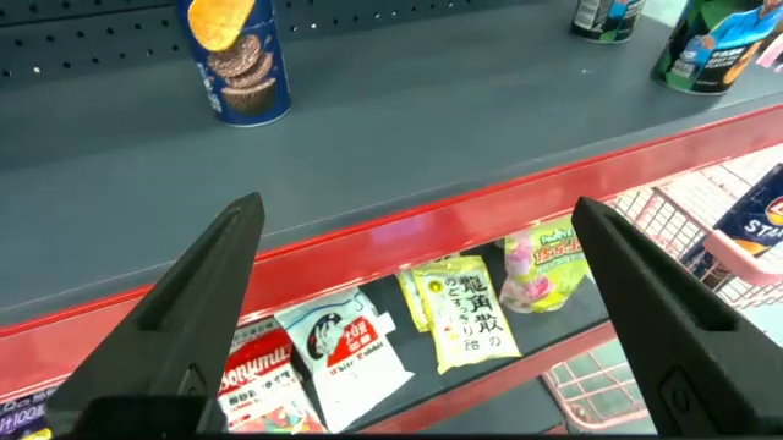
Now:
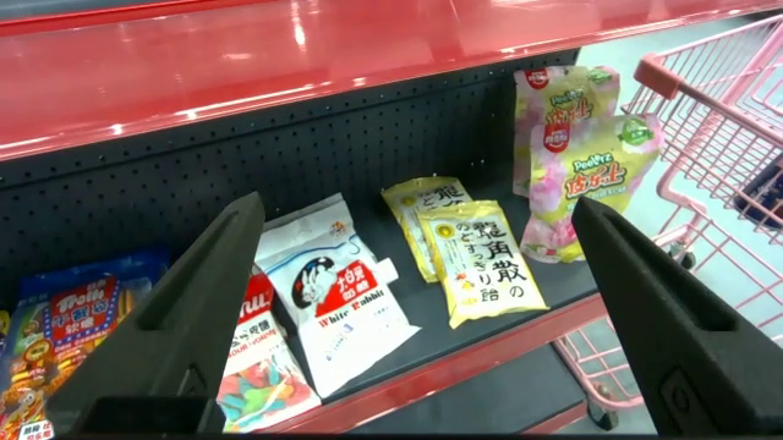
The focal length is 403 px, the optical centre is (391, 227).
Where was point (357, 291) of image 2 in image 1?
[361, 343]
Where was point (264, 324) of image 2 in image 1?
[286, 374]
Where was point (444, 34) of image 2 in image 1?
[418, 245]
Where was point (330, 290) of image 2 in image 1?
[339, 343]
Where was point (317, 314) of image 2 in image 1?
[328, 364]
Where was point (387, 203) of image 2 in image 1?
hidden
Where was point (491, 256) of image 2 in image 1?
[474, 309]
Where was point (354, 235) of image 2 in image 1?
[358, 292]
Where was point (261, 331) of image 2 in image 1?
[282, 380]
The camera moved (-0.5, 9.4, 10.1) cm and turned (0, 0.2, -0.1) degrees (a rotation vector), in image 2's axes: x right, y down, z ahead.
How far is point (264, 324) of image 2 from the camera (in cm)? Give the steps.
In image 1: (286, 374)
Lens distortion: small
Without the rotation = (286, 374) rotated by (0, -0.2, 0.1) degrees = (284, 374)
Shift in y = 374 - 324 = 50 px
Pixels from centre = 374 - 227 = 147 px
Depth = (focal length * move down - pixels from centre * move ahead) / shift = (403 * 9.4 - 147 * 10.1) / 50 = (3788.2 - 1484.7) / 50 = 2303.5 / 50 = 46.1 cm
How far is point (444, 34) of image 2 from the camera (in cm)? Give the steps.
In image 1: (418, 245)
Lens distortion: small
Without the rotation = (418, 245) rotated by (0, -0.2, 0.1) degrees = (417, 245)
Shift in y = 245 - 34 = 211 px
Pixels from centre = 245 - 227 = 18 px
Depth = (focal length * move down - pixels from centre * move ahead) / shift = (403 * 9.4 - 18 * 10.1) / 211 = (3788.2 - 181.8) / 211 = 3606.4 / 211 = 17.1 cm
